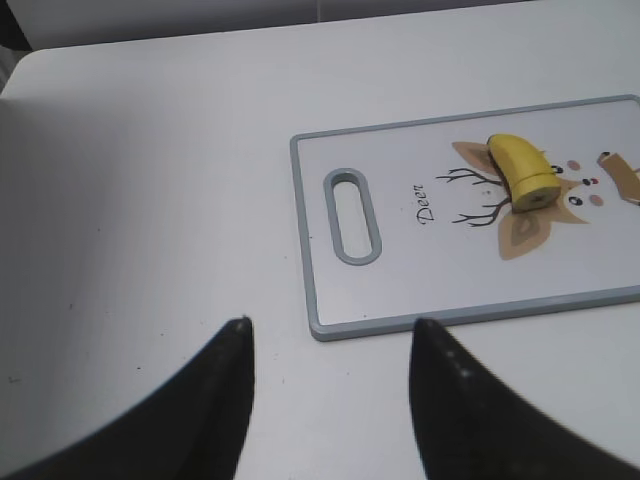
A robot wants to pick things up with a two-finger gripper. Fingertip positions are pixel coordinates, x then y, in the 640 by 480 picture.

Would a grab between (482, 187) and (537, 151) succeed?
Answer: Yes

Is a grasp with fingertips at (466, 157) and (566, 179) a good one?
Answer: Yes

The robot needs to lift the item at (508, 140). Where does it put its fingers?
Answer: [[474, 174], [563, 173]]

